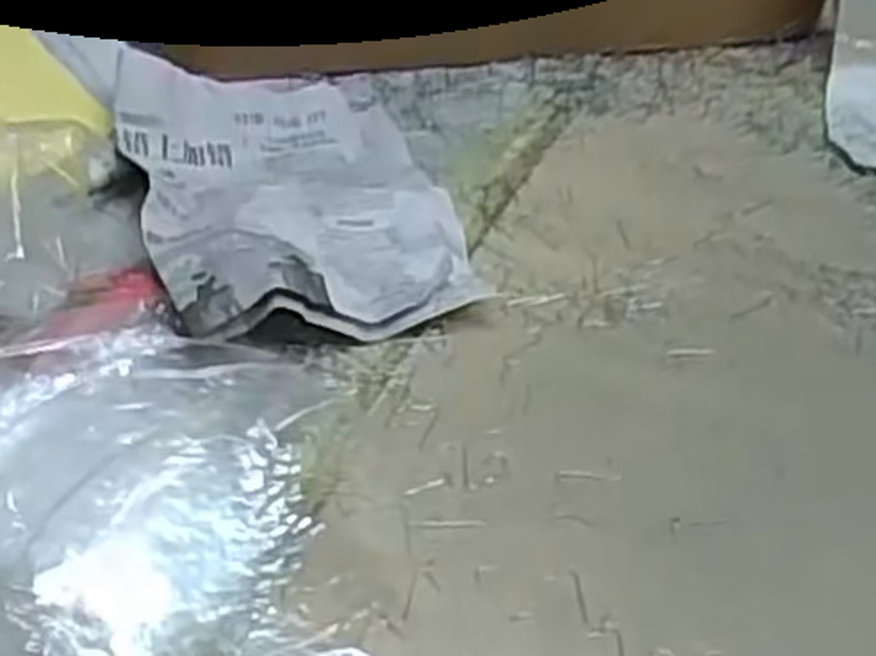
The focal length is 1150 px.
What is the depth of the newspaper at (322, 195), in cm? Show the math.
Edges: (141, 232), (465, 232)
Physical size: about 20.6 cm
Size in the image = 465 - 141 = 324 px
Distance = focal length * physical size / size in the image = 1150 * 20.6 / 324 = 73.1 cm
